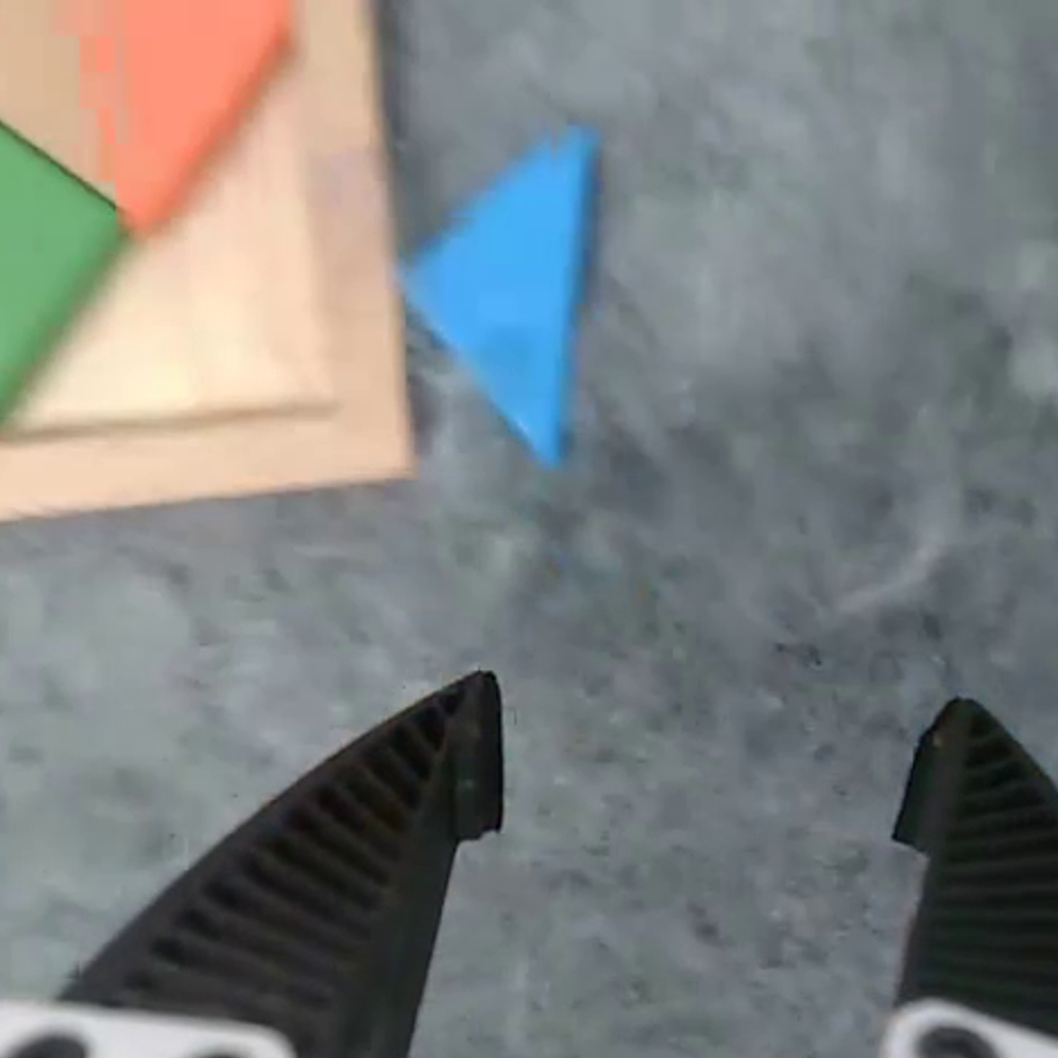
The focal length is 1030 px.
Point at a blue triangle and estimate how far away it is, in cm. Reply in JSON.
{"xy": [517, 288], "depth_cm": 14.2}
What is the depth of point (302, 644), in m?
0.15
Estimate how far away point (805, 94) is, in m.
0.15
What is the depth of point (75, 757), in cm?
15.4
